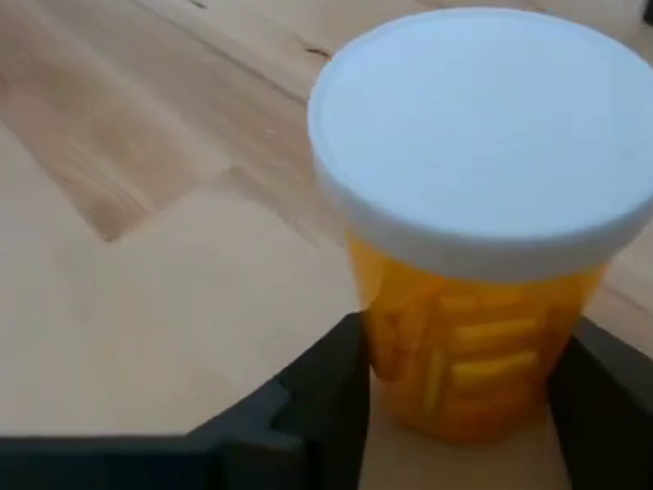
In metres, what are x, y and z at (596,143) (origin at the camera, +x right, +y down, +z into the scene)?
(0.031, -0.012, 0.054)

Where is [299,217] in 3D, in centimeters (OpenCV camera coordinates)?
(-0.7, -0.8, 14.6)

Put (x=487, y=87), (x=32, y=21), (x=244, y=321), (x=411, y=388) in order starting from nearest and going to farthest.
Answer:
(x=487, y=87), (x=411, y=388), (x=244, y=321), (x=32, y=21)

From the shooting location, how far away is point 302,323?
0.408 feet

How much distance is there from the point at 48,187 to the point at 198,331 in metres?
0.082

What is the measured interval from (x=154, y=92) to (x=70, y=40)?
69 mm

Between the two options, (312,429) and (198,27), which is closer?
(312,429)

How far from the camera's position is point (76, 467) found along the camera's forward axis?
3.8cm

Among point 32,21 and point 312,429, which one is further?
point 32,21

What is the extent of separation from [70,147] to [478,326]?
0.547 feet

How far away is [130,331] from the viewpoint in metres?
0.132

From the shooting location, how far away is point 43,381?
0.128 metres

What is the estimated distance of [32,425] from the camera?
0.397 ft

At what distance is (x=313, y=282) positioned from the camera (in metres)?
0.131

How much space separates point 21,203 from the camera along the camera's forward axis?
0.171 metres

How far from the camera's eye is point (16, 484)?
39mm

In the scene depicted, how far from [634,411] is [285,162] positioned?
124mm

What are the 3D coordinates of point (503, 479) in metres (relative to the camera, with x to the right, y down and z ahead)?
(0.034, 0.046, 0.094)

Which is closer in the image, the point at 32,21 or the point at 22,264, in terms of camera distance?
the point at 22,264

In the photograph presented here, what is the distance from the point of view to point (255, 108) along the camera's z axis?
183 mm

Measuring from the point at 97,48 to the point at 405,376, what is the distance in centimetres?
20.9

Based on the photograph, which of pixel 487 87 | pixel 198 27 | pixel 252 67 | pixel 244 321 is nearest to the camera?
pixel 487 87

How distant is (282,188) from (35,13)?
0.615 ft
